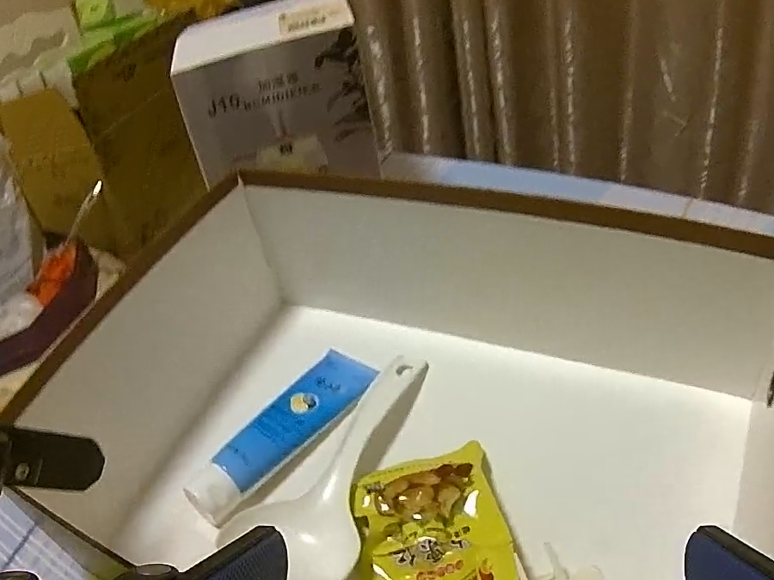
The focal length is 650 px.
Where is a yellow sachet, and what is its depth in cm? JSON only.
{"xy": [436, 533], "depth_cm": 30.6}
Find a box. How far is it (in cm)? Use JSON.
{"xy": [268, 79], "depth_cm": 39.5}
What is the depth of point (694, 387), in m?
0.373
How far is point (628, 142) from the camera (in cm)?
143.3
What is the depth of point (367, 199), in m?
0.360
